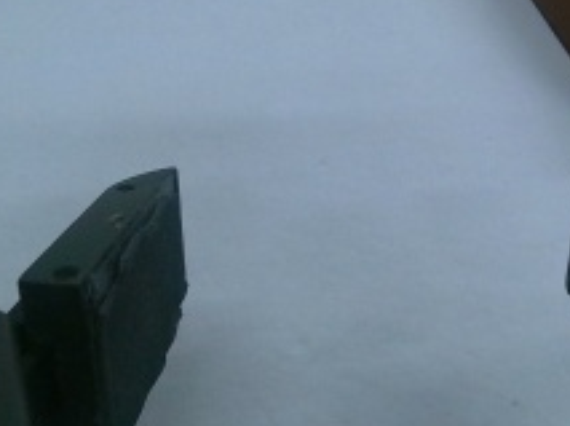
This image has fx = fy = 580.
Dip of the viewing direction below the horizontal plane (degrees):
53
